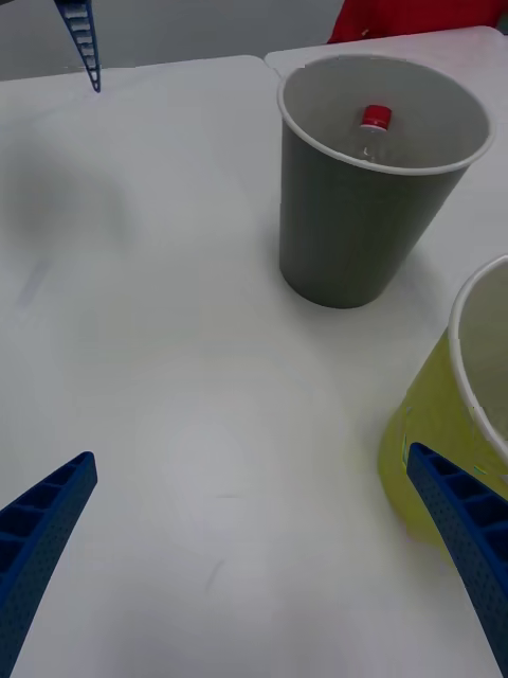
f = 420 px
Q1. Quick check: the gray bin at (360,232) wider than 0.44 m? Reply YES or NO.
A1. NO

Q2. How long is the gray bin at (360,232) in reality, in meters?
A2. 0.254 m

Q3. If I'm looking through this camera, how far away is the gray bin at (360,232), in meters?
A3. 0.414 m

